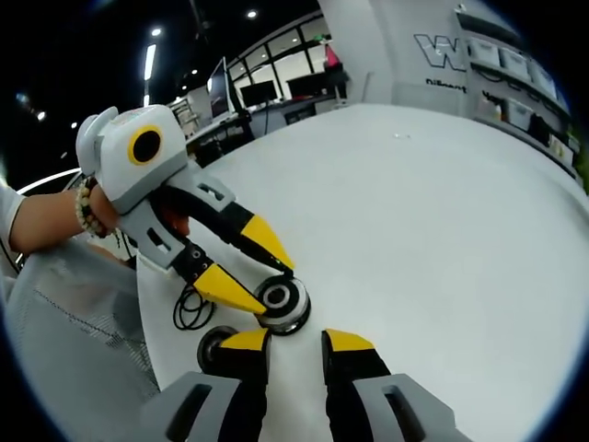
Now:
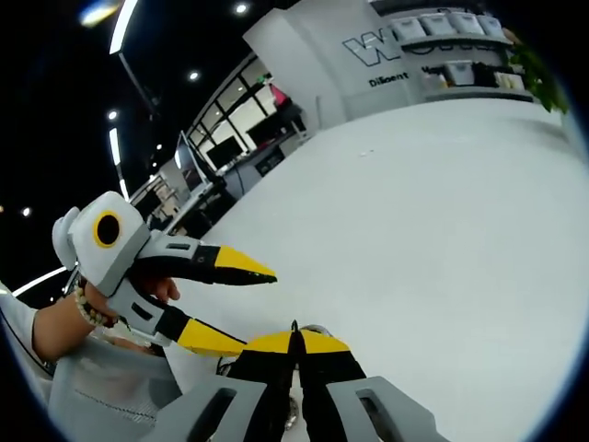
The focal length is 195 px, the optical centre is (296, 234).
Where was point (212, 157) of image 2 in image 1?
[244, 94]
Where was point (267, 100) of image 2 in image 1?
[318, 59]
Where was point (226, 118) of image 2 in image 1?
[271, 63]
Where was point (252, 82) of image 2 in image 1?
[309, 37]
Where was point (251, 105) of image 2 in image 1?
[300, 58]
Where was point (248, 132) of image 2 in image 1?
[288, 81]
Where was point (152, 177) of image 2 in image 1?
[178, 99]
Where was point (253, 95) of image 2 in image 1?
[306, 49]
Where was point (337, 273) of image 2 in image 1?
[339, 237]
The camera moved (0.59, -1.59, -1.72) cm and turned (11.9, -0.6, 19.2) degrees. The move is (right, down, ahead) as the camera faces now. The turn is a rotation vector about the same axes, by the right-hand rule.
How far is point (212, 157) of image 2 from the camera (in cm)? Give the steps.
In image 1: (244, 94)
Lens distortion: too large to triangulate
Estimated depth ≈ 235.2 cm
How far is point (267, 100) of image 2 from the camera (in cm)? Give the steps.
In image 1: (318, 59)
Lens distortion: too large to triangulate
Estimated depth ≈ 280.7 cm
